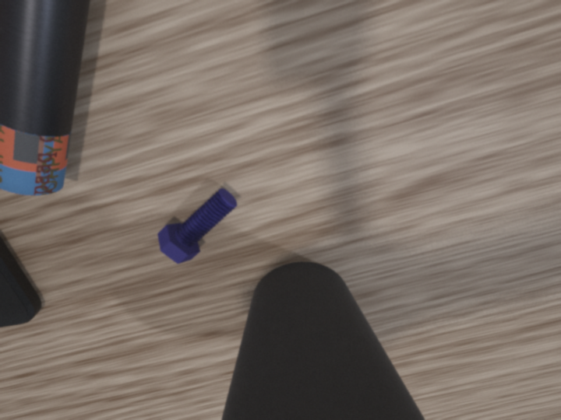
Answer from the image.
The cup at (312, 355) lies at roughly 90 millimetres from the camera.
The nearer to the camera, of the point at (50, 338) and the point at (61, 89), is the point at (61, 89).
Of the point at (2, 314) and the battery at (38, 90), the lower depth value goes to the battery at (38, 90).
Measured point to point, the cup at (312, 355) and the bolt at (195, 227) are 64 millimetres apart.
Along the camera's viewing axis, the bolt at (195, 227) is 122 millimetres out.
